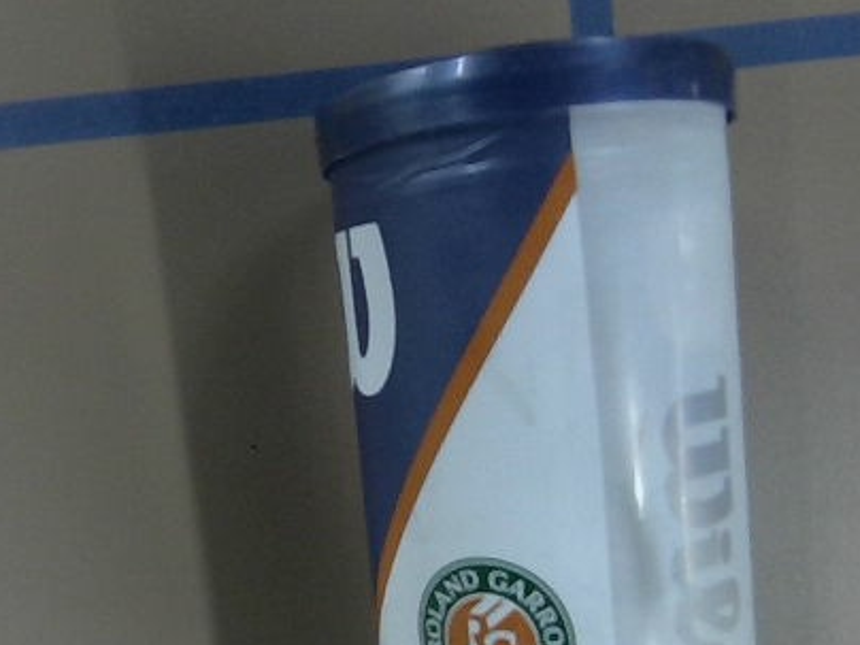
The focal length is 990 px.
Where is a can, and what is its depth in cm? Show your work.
Pixel: (533, 241)
Edges: (367, 517), (746, 499)
Size in pixels = sqrt((746 - 367)^2 + (517 - 499)^2) = 379 px
Actual size: about 6.7 cm
Depth = focal length * actual size / size in pixels = 990 * 6.7 / 379 = 17.5 cm
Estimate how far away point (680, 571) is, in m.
0.17
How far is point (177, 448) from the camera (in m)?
0.23
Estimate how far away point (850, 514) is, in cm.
24.3
